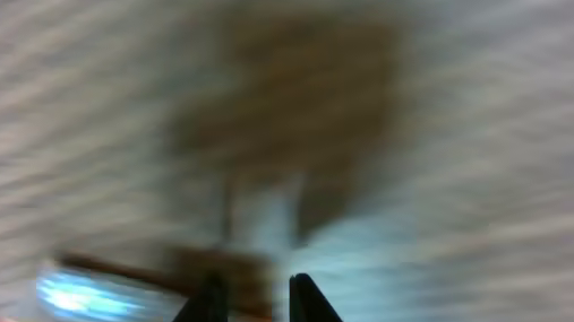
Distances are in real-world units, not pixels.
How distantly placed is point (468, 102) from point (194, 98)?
0.068 m

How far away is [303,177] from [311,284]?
0.028 m

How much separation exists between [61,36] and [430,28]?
3.50 inches

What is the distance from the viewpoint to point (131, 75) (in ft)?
0.297

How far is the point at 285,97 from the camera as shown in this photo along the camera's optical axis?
92mm

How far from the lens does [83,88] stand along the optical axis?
9.2cm

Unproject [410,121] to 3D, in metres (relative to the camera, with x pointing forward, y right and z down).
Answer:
(0.093, 0.031, -0.010)

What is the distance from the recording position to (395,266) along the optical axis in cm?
10.8

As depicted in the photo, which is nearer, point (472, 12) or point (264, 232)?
point (472, 12)

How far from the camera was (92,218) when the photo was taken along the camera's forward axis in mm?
106

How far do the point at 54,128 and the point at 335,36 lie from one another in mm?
78

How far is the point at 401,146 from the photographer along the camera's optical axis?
0.095 metres

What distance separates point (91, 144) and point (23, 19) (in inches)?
1.35

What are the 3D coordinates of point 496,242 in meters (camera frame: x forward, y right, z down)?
(0.105, 0.058, 0.023)

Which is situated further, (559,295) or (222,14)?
(559,295)

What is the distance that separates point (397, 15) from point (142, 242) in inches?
3.66

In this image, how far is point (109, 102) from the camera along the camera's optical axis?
0.306 feet

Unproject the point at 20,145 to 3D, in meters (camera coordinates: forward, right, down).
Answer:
(0.098, -0.075, -0.004)

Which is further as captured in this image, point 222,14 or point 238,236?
point 238,236

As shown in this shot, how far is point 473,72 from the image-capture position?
8.8cm

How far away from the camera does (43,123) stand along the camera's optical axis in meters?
0.096
